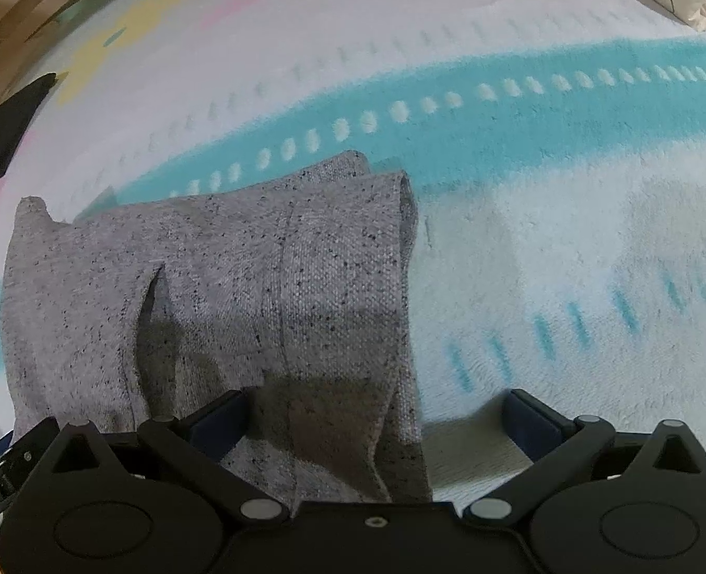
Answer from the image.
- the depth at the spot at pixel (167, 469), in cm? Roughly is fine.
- The camera is 7 cm from the spot at pixel (167, 469).
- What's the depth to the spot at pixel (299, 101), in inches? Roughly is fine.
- That's 9 in.
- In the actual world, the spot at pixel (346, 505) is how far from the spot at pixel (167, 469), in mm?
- The distance is about 42 mm.
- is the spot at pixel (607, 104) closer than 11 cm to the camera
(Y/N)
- N
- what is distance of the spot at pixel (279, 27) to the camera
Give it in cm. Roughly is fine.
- Close to 28 cm.
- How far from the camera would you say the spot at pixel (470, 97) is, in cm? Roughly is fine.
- The depth is 19 cm.
